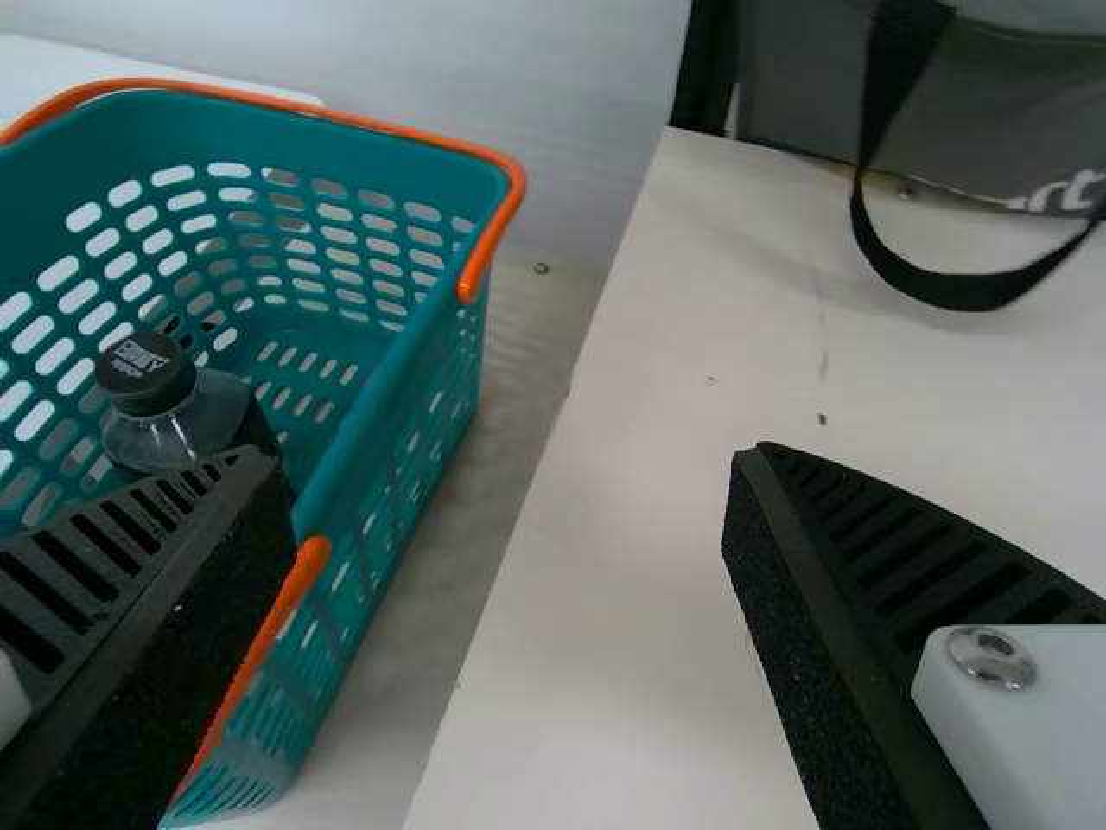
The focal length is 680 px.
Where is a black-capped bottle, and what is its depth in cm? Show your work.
Pixel: (182, 422)
Edge pixels: (113, 408), (250, 390)
Size in the image = √((250 − 113)² + (408 − 390)²) = 138 px
Real size ≈ 6.6 cm
Distance = focal length × real size / size in the image = 680 × 6.6 / 138 = 32.5 cm
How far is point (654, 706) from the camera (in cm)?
26.1
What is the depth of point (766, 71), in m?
0.398
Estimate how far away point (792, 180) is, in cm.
45.3
